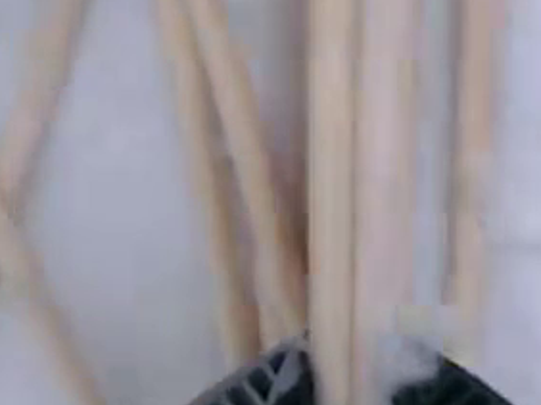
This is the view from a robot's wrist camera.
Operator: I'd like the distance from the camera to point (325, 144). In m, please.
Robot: Approximately 0.118 m
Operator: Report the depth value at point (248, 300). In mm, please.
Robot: Approximately 157 mm
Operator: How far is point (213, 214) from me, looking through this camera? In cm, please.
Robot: Approximately 15.3 cm
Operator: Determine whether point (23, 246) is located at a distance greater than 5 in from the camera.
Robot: Yes
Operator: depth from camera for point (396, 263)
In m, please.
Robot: Approximately 0.120 m
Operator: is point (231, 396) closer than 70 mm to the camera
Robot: No
